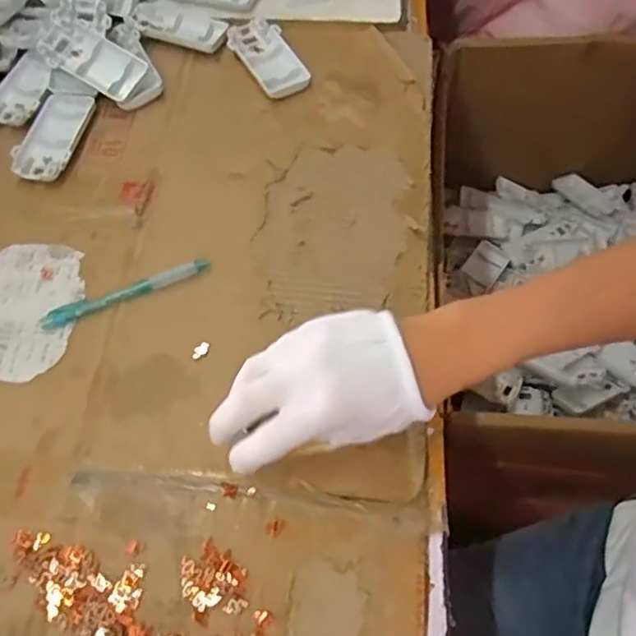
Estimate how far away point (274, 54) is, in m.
0.605
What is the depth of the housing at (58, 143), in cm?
57.0
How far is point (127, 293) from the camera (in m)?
0.491
